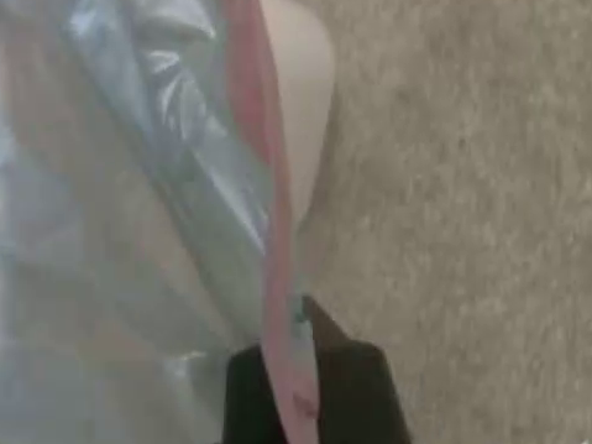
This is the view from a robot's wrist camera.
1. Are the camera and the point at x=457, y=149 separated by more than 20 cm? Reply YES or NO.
YES.
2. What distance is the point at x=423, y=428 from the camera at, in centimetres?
The estimated depth of the point at x=423, y=428 from the camera is 33.7 cm.
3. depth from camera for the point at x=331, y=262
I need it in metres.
Looking through the camera, the point at x=331, y=262 is about 0.388 m away.
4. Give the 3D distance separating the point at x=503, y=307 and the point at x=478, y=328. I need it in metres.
The vector from the point at x=503, y=307 to the point at x=478, y=328 has a length of 0.016 m.
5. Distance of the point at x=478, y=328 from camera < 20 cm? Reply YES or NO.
NO.
